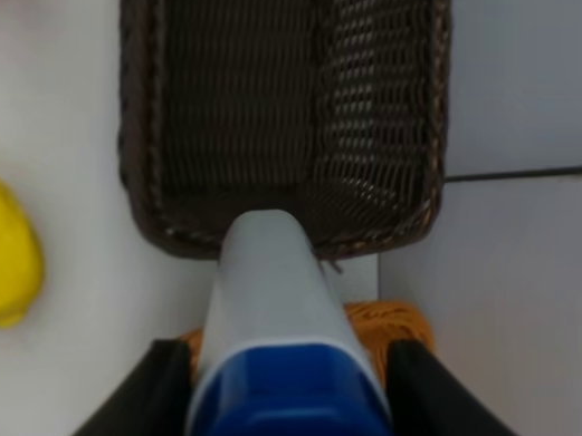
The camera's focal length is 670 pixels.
From where this photo was taken, how far away is the point at x=256, y=42? Answer in a sentence.
The point at x=256, y=42 sits about 18.3 inches away.
I want to know how far the point at x=43, y=105 is from the camera. Tell me briefly.
15.3 inches, roughly.
In this picture, how far from the camera is the point at x=440, y=156? Tell me briefly.
Estimated at 16.3 inches.
